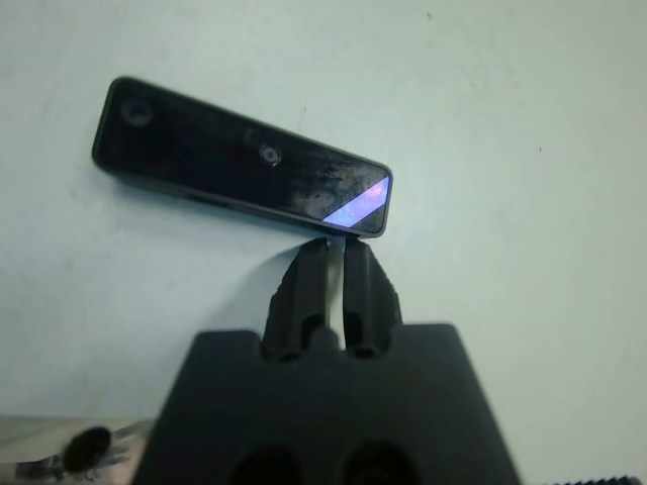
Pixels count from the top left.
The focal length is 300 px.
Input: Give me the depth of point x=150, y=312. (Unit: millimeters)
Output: 93 millimeters
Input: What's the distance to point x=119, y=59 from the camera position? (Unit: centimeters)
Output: 9.3 centimeters
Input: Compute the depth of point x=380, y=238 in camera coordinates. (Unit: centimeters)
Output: 12.4 centimeters
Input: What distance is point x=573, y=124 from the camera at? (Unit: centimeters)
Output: 17.6 centimeters
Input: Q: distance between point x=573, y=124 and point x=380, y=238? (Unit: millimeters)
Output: 152 millimeters
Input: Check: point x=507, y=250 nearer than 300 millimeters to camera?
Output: Yep
